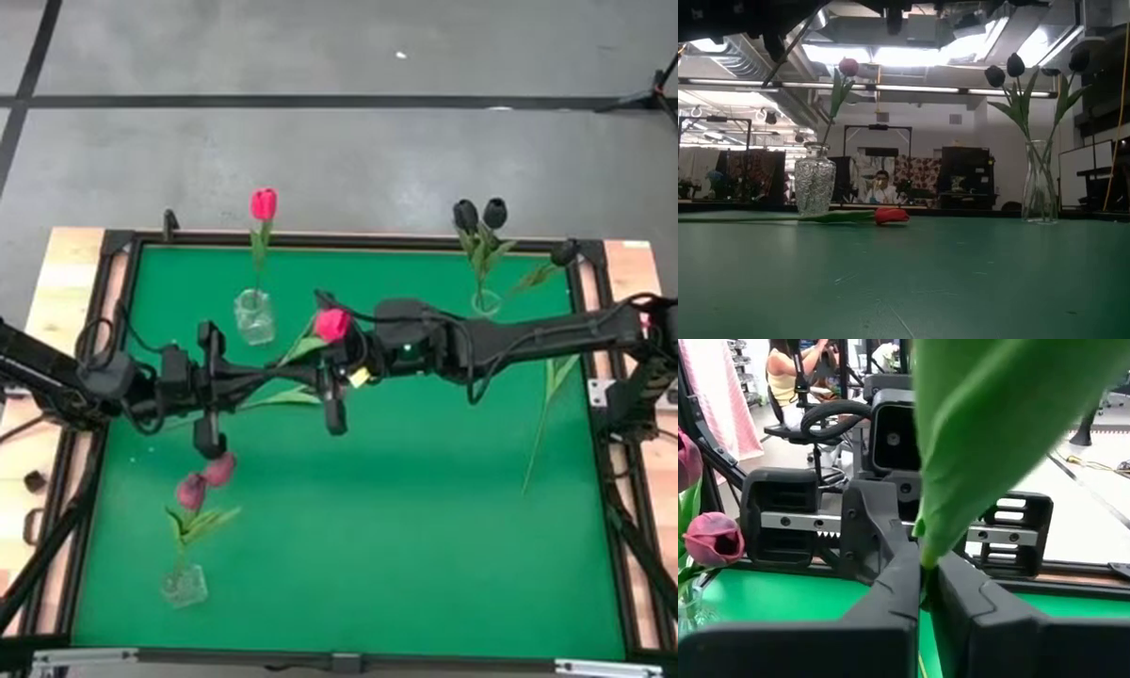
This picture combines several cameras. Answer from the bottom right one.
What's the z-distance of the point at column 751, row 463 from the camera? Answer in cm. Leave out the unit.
316.2

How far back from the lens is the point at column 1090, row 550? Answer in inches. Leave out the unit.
80.2

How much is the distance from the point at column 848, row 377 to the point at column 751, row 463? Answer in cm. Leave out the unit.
187.2

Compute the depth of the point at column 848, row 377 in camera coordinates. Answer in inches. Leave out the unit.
72.5

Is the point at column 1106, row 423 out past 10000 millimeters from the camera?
nope

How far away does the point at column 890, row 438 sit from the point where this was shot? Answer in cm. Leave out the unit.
18.7

